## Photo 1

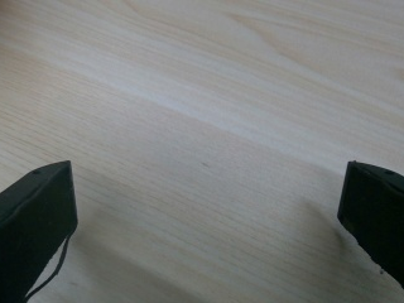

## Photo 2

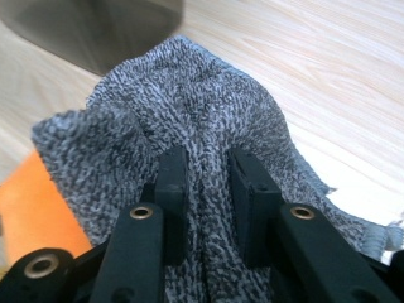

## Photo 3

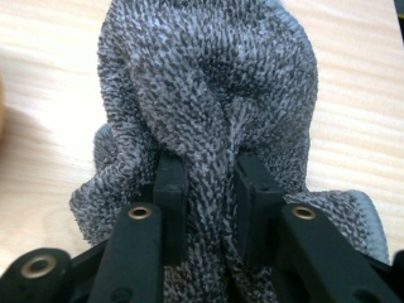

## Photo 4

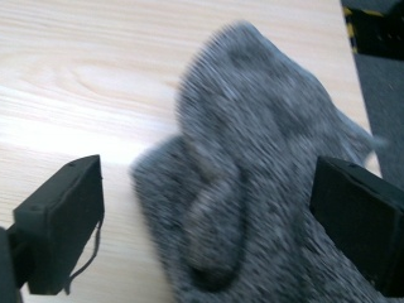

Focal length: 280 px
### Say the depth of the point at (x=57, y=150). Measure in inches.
6.3 inches

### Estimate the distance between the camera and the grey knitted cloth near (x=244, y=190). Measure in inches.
5.5 inches

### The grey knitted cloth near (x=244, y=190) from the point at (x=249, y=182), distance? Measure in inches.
0.2 inches

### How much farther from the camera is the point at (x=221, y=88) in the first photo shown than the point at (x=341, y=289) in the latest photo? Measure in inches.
1.0 inches

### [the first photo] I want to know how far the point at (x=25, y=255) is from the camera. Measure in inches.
2.3 inches

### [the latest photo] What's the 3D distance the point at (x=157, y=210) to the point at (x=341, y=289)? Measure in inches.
3.5 inches

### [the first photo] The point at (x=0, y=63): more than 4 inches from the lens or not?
yes

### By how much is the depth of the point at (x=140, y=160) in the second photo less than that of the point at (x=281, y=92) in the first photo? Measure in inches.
1.4 inches

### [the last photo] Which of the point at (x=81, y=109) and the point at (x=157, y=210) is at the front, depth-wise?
the point at (x=157, y=210)

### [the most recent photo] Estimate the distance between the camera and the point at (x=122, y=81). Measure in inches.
7.6 inches

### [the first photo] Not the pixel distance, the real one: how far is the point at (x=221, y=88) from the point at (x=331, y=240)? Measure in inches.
3.0 inches

